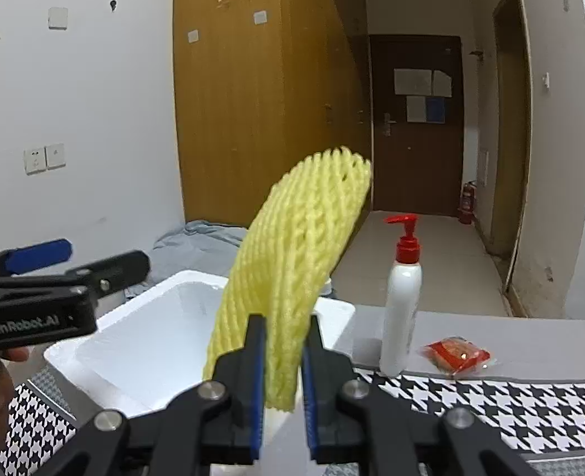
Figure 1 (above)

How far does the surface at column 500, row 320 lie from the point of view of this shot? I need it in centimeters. 48
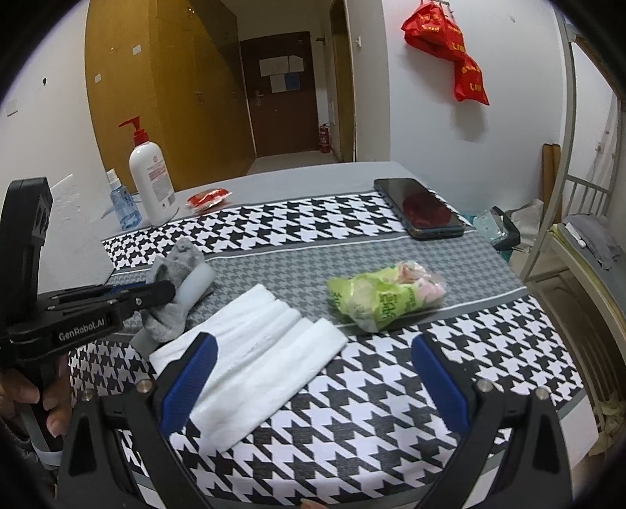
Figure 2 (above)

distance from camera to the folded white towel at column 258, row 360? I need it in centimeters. 16
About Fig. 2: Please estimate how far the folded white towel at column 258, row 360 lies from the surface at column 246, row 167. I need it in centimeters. 328
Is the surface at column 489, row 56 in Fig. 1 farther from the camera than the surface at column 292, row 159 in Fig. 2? nope
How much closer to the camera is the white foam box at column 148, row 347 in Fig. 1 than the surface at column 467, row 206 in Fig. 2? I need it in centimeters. 108
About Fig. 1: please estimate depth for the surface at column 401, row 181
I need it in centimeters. 373
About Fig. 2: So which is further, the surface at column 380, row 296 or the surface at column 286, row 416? surface at column 380, row 296
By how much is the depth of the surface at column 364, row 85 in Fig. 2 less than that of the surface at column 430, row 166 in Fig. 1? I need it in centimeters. 228
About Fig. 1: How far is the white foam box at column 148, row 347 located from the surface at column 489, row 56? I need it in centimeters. 333
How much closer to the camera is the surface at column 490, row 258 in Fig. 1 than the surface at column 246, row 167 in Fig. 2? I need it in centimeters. 50
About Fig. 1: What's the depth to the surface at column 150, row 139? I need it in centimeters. 143
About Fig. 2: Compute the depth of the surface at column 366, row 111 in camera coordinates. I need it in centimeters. 139
